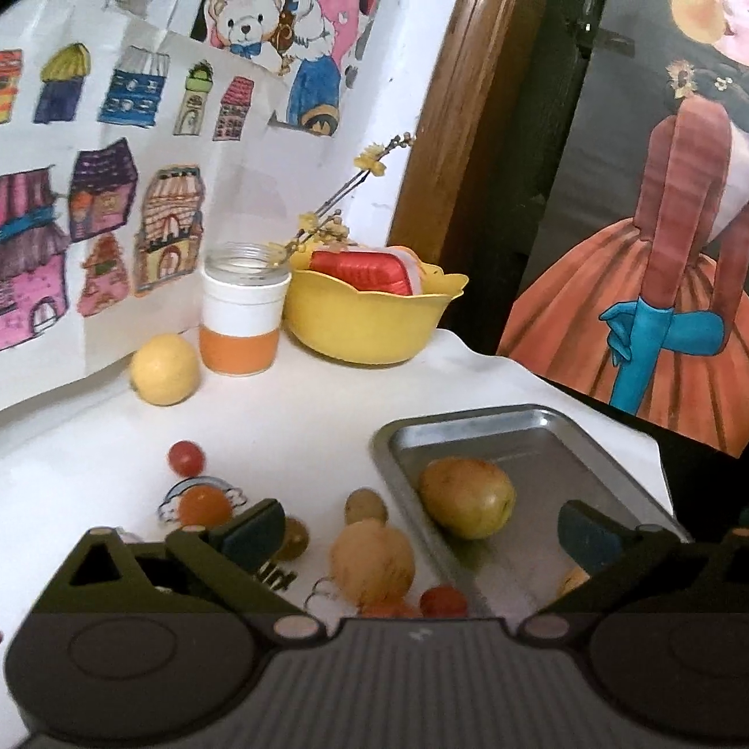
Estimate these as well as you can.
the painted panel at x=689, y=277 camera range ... 63.2 centimetres.
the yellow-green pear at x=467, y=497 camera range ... 24.6 centimetres.
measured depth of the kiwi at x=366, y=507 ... 24.5 centimetres.
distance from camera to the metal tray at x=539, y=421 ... 40.6 centimetres.
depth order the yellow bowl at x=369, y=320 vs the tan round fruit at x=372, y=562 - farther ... The yellow bowl.
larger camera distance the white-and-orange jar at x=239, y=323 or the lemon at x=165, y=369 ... The white-and-orange jar.
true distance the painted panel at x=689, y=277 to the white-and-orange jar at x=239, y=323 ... 71.5 centimetres.
